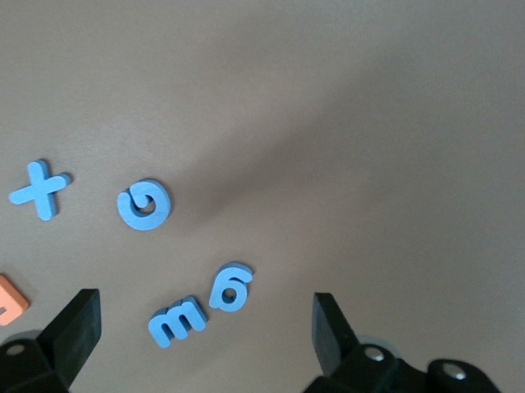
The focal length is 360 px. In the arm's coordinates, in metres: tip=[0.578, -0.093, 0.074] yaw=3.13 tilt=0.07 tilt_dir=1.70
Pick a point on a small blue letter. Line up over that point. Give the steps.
Small blue letter: at (233, 276)
Where the gripper would land: (213, 247)
Gap right in the image ≈ 0.013 m
Gap up in the image ≈ -0.019 m
Image right, in the arm's axes = (cos(yaw), sin(yaw)) = (cos(3.13), sin(3.13)) = (-1.000, 0.012)
Image up, in the arm's axes = (-sin(yaw), cos(yaw)) = (-0.012, -1.000)
Move = gap right × image right + gap up × image up = 0.013 × (-1.000, 0.012) + (-0.019) × (-0.012, -1.000) = (-0.013, 0.019) m
Target = tip + move = (0.578, -0.093) + (-0.013, 0.019) = (0.565, -0.074) m
Distance to move = √((-0.013)² + 0.019²) = 0.023 m
Lined up before moving (within 0.02 m)? 0.023 ≥ 0.02, so no
